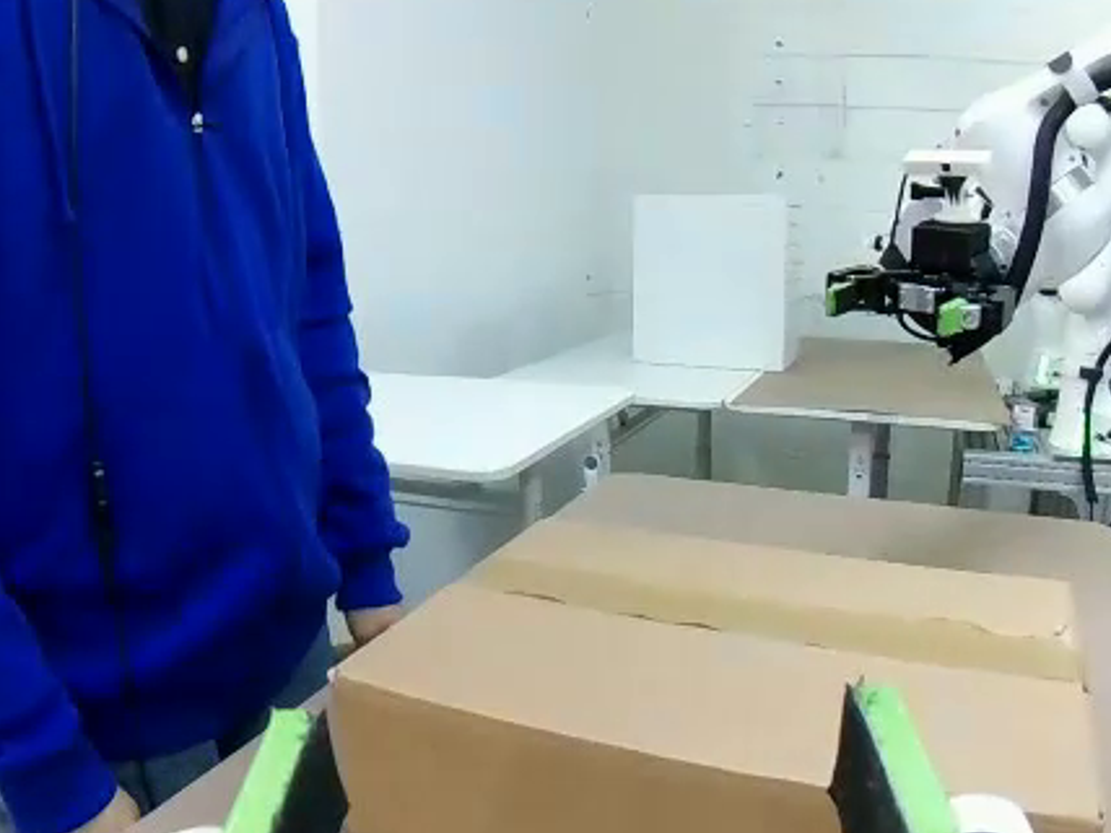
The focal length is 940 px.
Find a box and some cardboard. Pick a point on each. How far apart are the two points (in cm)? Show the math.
Box: pixel (717, 268), depth: about 227.9 cm
Cardboard: pixel (990, 624), depth: about 45.6 cm
Difference in the image plane: about 56.7 cm
Depth difference = 227.9 - 45.6 = 182.3 cm
Distance = sqrt(difference in the image plane^2 + depth difference^2) = sqrt(56.7^2 + 182.3^2) = 190.9 cm
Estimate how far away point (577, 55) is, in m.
3.272
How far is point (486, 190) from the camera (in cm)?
271.7
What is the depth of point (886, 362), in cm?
236.6
